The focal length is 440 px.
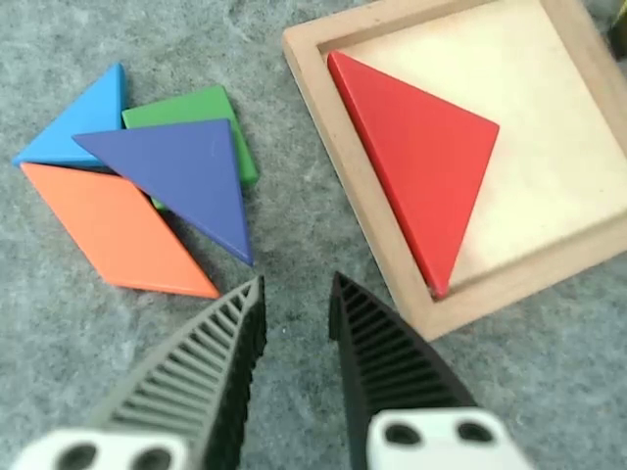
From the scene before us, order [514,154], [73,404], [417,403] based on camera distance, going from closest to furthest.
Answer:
[417,403] → [73,404] → [514,154]

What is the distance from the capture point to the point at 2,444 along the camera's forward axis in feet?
0.412

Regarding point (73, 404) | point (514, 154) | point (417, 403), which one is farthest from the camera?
point (514, 154)

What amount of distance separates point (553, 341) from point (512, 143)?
0.068 m

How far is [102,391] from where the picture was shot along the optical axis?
0.429 ft

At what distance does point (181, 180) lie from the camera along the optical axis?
13.1 cm

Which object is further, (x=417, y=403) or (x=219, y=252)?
(x=219, y=252)

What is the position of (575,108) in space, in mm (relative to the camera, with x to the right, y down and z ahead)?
(96, -47, 162)

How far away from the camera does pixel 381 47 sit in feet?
0.526

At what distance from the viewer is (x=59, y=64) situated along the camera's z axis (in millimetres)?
150

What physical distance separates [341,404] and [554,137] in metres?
0.119

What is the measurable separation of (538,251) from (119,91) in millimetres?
148

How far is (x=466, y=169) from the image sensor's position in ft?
0.485

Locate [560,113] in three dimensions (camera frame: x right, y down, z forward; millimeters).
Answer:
(90, -45, 161)

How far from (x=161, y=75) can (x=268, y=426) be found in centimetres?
12.0

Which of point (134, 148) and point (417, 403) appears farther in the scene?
point (134, 148)

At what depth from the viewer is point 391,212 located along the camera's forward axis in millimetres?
148

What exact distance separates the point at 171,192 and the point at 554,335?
0.130 metres

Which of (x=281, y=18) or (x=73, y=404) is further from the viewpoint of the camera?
(x=281, y=18)

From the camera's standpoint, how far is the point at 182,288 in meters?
0.132

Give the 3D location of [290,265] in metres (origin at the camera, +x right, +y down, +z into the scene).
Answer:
(-0.007, 0.009, 0.143)

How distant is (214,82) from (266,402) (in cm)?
10.7

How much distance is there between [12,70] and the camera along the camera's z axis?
14.8 cm
